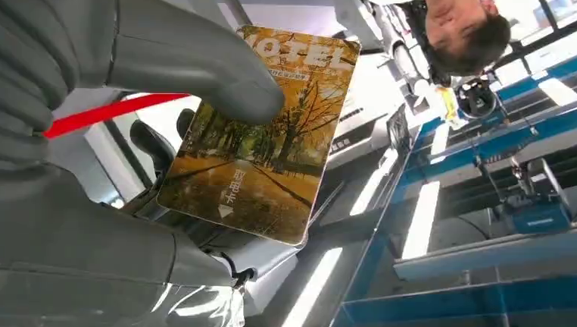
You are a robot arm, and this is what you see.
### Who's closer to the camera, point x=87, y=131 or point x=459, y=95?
point x=459, y=95

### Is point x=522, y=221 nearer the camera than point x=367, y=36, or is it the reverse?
point x=522, y=221

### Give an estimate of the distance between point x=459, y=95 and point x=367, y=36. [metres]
around 1.73 metres

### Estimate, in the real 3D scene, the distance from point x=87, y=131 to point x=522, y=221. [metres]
around 4.32 metres

